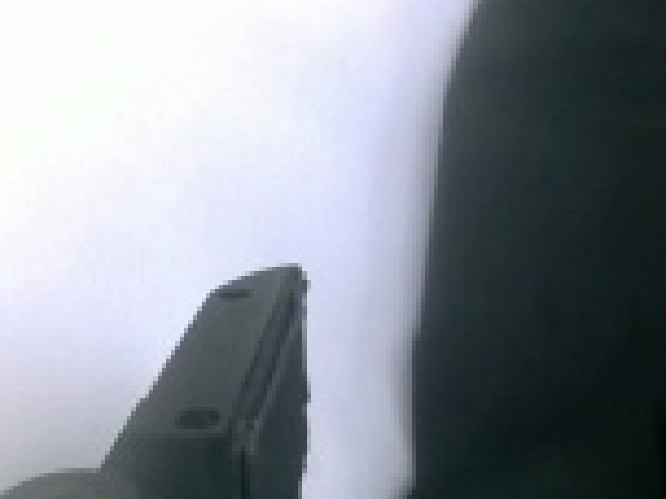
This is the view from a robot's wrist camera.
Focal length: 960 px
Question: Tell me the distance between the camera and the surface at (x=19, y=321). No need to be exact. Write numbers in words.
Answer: Fourteen centimetres.

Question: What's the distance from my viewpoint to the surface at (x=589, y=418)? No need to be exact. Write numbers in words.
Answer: Thirteen centimetres.

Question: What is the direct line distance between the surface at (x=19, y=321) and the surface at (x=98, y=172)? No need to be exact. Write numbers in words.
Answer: Three centimetres.

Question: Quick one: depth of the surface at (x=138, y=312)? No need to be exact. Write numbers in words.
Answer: Fourteen centimetres.

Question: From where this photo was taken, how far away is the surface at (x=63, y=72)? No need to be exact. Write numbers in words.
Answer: Seventeen centimetres.

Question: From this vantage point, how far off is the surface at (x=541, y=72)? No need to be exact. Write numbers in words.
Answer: Eighteen centimetres.

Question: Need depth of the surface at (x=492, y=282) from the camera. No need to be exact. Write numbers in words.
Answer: Fifteen centimetres.

